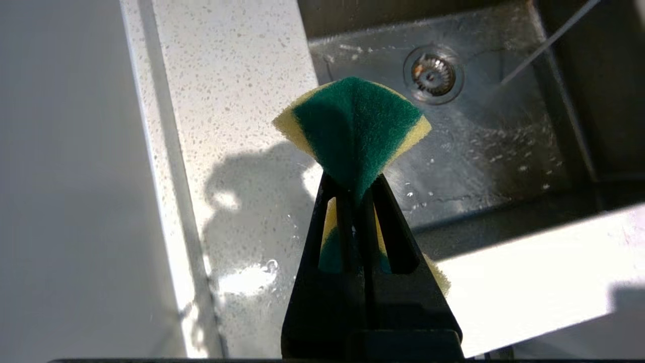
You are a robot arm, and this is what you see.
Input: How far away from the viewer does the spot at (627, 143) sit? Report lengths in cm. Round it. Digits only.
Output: 50
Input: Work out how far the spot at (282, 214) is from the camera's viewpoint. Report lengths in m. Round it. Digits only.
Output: 0.33
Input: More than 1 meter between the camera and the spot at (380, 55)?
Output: No.
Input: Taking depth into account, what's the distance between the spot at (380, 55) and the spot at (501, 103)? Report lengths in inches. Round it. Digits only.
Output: 10
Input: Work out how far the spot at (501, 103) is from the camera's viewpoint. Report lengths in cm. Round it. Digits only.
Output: 61
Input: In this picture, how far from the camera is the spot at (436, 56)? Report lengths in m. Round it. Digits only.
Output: 0.61
